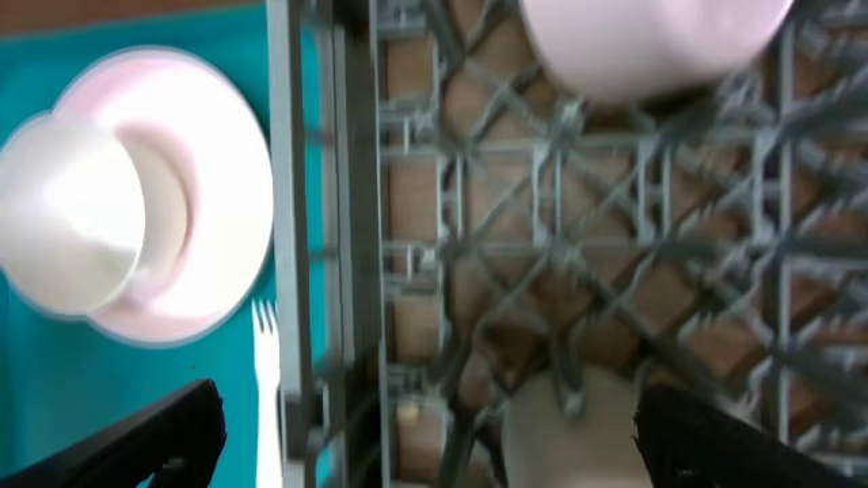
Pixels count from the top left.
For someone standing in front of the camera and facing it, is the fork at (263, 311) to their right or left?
right
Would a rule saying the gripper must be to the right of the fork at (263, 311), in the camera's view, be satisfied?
yes
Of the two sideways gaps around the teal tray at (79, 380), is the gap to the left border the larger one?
no
